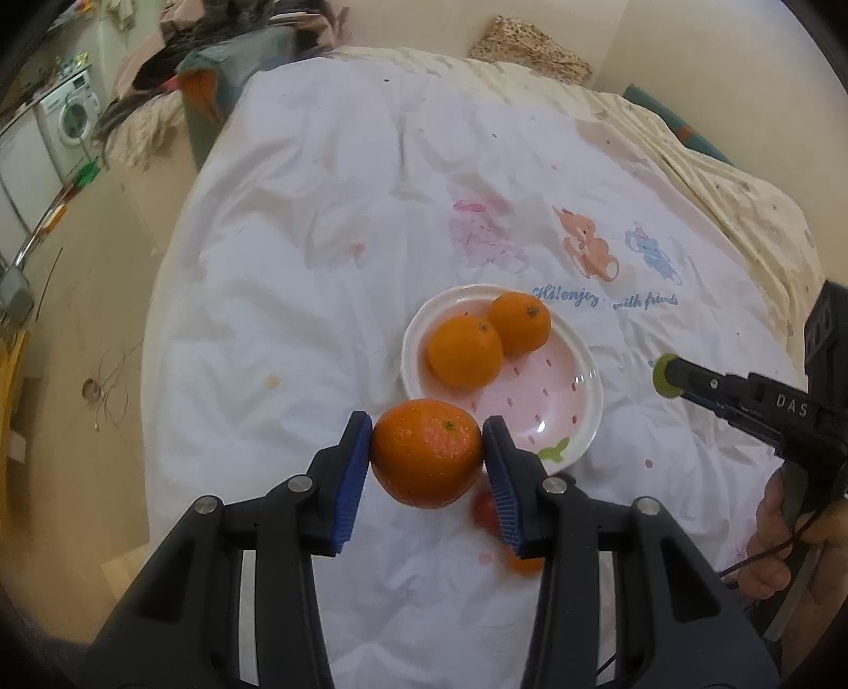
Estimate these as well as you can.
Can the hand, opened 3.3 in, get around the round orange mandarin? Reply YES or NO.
YES
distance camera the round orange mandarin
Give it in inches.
About 3.8 in
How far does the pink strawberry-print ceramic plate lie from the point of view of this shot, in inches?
About 11.8 in
